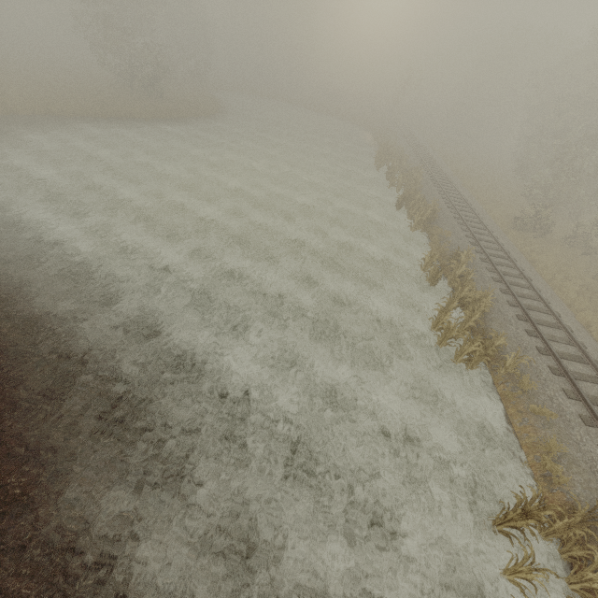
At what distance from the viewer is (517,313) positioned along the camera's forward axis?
45.0 feet

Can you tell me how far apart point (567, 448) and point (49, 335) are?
643 inches

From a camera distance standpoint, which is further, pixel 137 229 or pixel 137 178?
pixel 137 178

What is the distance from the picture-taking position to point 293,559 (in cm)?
651

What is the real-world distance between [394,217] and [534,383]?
589 inches

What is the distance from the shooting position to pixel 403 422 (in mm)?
9516

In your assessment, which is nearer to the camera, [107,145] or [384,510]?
[384,510]

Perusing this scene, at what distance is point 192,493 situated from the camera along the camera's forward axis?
7055mm

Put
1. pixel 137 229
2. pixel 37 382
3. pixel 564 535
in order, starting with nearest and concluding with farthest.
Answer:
1. pixel 564 535
2. pixel 37 382
3. pixel 137 229

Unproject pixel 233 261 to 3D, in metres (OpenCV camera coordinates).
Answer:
(-3.22, -1.85, 14.59)

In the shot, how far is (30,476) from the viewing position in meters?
6.70

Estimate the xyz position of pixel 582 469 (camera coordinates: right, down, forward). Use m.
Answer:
(8.06, 4.85, 8.50)

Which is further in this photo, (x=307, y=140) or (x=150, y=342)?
(x=307, y=140)

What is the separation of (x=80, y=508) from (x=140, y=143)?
26841mm

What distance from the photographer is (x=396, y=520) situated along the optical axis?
292 inches

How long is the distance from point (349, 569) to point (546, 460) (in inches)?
258

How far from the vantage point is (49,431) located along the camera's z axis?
745 cm

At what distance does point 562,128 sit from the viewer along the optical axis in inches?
1049

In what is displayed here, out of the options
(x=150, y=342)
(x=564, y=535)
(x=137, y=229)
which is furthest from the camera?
(x=137, y=229)

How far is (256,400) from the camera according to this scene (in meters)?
9.17
